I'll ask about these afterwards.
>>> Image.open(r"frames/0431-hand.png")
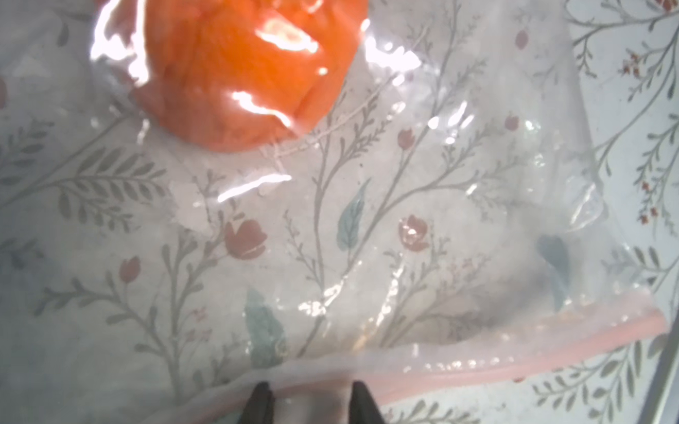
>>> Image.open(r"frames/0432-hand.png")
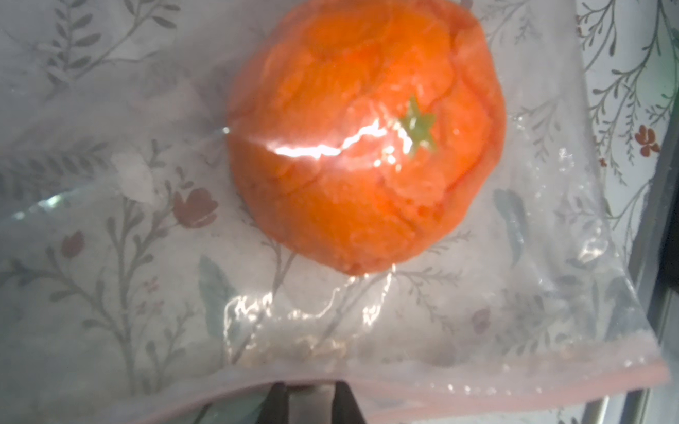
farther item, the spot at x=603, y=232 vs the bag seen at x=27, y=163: the spot at x=603, y=232
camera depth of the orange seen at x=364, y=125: 3 in
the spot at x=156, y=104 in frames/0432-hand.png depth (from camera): 4 in
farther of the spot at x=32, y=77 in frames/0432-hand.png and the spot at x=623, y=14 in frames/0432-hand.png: the spot at x=623, y=14 in frames/0432-hand.png
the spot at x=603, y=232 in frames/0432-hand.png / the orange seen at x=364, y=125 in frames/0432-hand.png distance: 5 in
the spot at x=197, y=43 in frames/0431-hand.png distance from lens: 3 in
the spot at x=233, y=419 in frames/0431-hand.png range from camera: 4 in
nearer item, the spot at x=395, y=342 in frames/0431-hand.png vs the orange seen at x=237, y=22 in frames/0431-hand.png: the orange seen at x=237, y=22 in frames/0431-hand.png
